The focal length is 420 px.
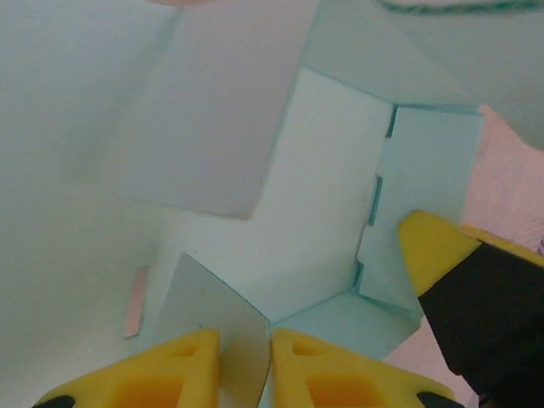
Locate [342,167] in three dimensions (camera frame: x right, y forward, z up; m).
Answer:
(0.033, 0.200, 0.017)

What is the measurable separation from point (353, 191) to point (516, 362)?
9.7cm

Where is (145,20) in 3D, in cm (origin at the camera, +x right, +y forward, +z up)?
(-3.8, 12.1, 5.5)

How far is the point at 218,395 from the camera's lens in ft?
0.294

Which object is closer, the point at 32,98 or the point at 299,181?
the point at 32,98

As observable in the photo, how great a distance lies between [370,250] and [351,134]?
0.068 meters

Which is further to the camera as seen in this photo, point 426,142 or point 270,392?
point 426,142

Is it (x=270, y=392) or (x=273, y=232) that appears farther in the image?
(x=273, y=232)

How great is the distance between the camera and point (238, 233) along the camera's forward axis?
17.3cm

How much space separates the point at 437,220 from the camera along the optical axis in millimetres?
195

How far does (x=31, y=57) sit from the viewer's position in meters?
0.103

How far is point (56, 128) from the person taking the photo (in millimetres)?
113

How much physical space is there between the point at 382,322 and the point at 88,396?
180 mm

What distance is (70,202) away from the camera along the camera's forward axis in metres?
0.122

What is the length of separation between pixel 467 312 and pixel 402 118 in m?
0.094

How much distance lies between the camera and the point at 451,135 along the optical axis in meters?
0.199

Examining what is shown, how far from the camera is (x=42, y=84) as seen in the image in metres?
0.107
